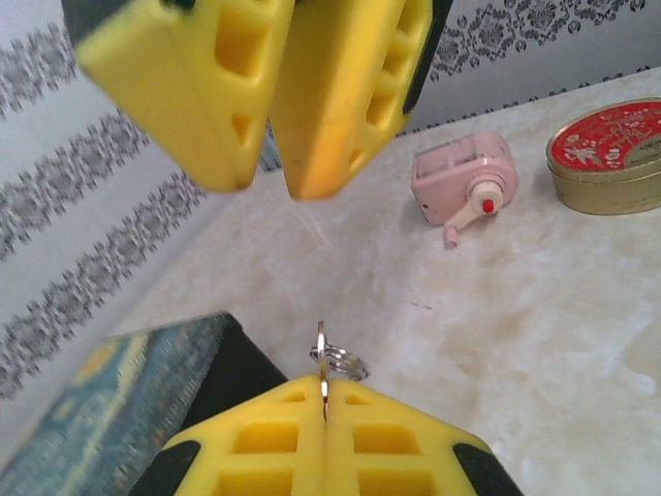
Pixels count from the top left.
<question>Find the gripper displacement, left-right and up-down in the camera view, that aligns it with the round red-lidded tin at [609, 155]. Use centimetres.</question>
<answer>right: 20.6, then up: 0.6</answer>
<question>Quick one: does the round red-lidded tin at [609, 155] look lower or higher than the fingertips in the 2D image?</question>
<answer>higher</answer>
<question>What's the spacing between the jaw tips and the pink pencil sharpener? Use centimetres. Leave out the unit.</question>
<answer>30.3</answer>
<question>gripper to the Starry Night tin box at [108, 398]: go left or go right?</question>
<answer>left</answer>
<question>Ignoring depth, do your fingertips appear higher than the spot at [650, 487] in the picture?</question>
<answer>yes</answer>
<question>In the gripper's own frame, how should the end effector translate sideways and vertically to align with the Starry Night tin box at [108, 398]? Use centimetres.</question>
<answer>left: 16.1, then down: 15.6</answer>
